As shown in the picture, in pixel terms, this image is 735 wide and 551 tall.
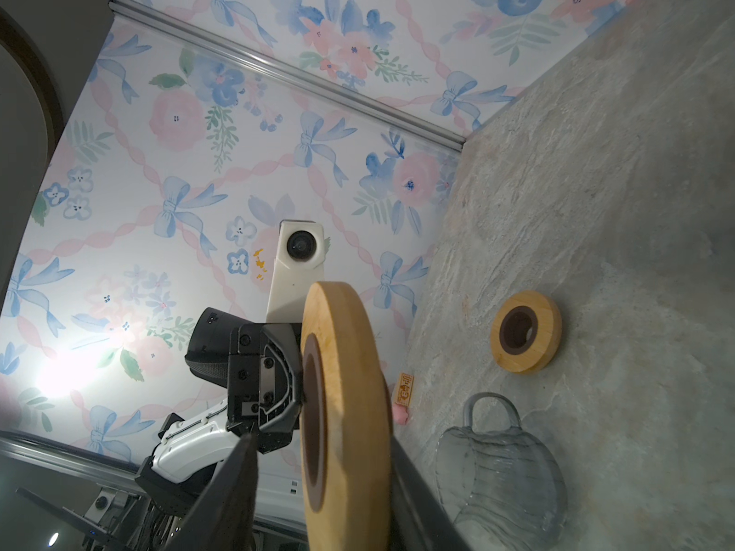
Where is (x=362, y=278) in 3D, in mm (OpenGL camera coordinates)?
(-23, -7, -828)

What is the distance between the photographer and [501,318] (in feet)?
1.509

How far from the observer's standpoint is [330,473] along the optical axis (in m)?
0.085

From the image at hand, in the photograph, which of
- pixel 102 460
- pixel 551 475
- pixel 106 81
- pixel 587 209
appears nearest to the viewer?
pixel 551 475

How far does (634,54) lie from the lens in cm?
44.4

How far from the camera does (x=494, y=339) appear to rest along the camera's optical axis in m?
0.459

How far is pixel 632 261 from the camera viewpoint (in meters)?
0.357

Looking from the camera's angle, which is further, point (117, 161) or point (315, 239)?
point (117, 161)

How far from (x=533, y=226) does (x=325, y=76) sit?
2.010 ft

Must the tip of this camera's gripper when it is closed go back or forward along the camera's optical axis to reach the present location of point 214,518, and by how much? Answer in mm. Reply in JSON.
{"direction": "back", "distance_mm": 31}

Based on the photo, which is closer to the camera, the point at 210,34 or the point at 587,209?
the point at 587,209

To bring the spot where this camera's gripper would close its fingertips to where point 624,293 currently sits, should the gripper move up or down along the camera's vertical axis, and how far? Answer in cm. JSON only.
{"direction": "up", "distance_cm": 3.4}

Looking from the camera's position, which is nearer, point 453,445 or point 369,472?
point 369,472

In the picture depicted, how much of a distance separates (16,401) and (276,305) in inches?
33.64

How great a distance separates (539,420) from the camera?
1.281ft

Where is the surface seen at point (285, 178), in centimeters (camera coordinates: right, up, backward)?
(-22.2, 23.7, -78.4)

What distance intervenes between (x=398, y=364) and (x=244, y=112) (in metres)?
0.748

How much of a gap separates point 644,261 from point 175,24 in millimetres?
1017

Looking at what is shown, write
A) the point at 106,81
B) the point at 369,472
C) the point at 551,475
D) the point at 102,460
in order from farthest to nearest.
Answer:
the point at 106,81 → the point at 102,460 → the point at 551,475 → the point at 369,472

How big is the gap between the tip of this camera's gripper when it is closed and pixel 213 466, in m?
0.454

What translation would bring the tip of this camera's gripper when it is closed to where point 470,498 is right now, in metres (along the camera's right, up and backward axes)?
(0.113, -0.152, -0.226)

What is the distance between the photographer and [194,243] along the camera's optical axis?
705 millimetres

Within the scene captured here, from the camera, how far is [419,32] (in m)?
0.621

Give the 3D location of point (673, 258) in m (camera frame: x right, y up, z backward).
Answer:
(0.267, 0.014, -0.326)

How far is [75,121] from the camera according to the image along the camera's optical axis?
0.643m

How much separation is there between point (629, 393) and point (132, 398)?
2.881 feet

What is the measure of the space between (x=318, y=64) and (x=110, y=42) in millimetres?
529
